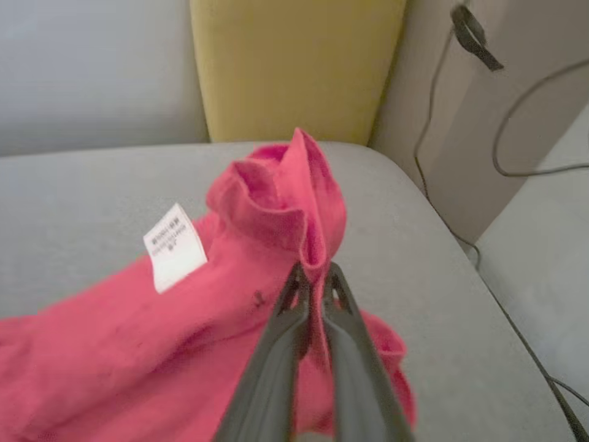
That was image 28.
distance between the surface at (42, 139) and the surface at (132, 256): 39.1 cm
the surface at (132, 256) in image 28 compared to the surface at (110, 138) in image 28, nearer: The surface at (132, 256) in image 28
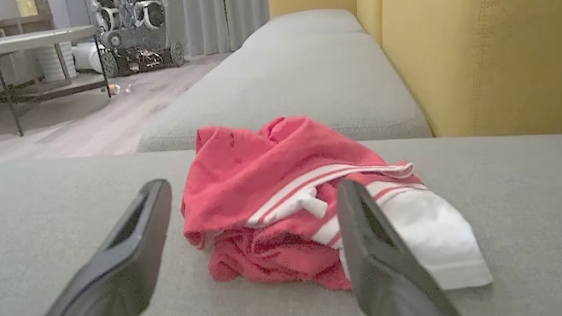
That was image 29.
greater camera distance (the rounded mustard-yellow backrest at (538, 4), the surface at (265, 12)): The surface at (265, 12)
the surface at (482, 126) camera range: 67.5 cm
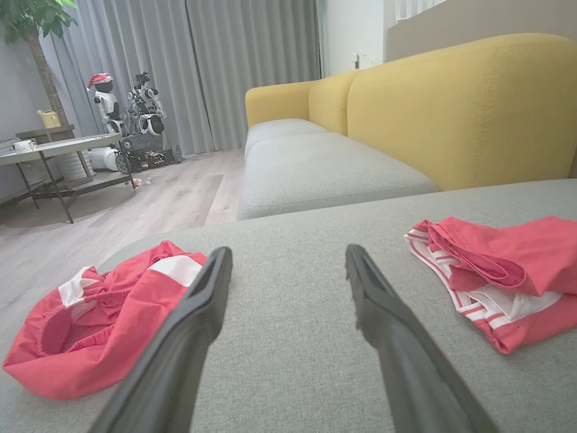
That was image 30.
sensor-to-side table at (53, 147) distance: 172.2 cm
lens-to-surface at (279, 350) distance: 27.6 cm
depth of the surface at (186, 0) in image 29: 376.1 cm
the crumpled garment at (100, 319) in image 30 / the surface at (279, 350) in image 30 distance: 21.8 cm
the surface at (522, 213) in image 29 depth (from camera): 36.4 cm
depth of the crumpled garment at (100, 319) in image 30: 33.2 cm
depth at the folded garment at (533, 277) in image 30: 26.3 cm
